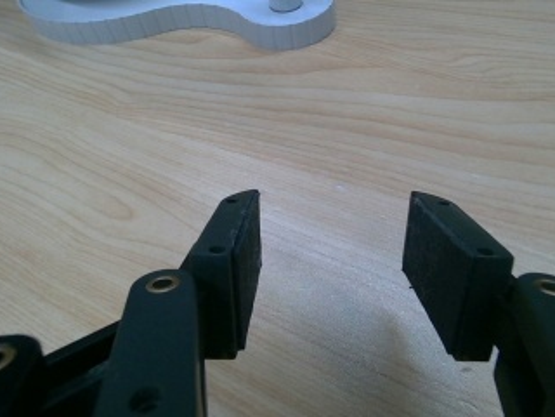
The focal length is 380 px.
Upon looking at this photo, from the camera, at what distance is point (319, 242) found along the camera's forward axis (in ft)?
0.46

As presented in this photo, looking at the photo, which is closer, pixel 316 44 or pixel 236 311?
pixel 236 311

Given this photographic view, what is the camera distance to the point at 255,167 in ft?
0.55

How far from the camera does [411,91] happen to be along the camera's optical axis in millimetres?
184

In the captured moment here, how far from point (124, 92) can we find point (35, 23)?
4.50 inches

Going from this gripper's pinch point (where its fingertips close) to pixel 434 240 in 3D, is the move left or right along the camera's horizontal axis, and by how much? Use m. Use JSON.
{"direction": "right", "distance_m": 0.019}

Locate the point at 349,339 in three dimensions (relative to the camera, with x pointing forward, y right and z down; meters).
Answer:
(0.117, 0.023, 0.041)

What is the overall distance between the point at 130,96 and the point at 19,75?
0.284ft

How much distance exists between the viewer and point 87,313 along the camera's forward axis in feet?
0.44

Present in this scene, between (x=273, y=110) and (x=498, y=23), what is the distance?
0.478 ft

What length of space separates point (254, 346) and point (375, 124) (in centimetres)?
11.2

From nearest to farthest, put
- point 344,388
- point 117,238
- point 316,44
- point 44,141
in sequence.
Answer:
point 344,388, point 117,238, point 44,141, point 316,44

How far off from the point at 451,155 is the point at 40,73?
0.795 feet

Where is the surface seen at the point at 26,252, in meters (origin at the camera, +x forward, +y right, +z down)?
(0.156, -0.099, 0.018)

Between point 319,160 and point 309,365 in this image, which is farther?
point 319,160

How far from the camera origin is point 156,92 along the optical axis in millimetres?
211

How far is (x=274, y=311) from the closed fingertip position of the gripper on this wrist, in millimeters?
36

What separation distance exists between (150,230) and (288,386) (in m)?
0.08

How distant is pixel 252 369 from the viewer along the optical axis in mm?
116

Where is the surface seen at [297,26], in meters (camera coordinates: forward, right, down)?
(0.212, 0.012, -0.102)

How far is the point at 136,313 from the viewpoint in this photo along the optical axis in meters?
0.06

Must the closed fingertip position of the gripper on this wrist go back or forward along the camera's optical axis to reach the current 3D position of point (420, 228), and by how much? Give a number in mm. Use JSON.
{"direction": "back", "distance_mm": 20}

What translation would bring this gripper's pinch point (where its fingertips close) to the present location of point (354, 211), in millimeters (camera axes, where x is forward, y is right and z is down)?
(34, 14, -5)

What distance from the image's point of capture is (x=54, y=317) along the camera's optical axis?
13.6cm

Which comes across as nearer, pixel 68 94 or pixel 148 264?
pixel 148 264

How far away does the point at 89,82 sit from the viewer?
22.7 centimetres

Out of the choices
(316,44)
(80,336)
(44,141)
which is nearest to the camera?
(80,336)
